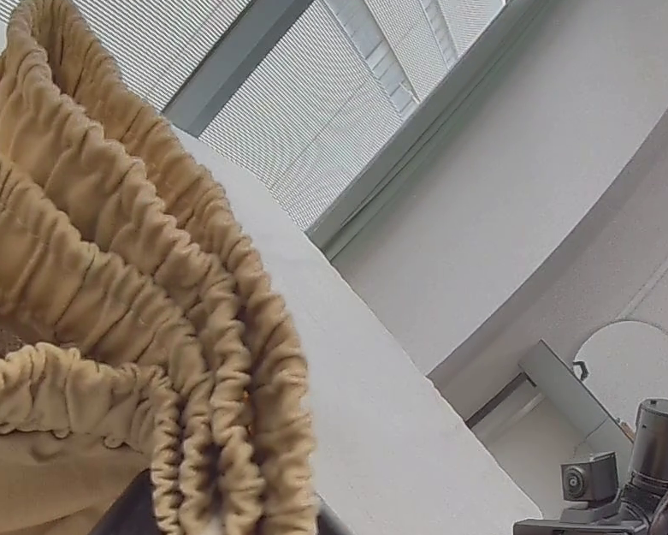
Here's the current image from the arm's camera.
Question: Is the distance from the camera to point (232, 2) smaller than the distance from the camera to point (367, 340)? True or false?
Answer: False.

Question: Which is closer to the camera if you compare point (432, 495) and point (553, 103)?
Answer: Point (432, 495).

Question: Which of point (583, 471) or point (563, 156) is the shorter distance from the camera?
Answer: Point (583, 471).

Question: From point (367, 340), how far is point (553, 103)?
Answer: 1.70 m.

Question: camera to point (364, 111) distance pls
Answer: 1.92 m.

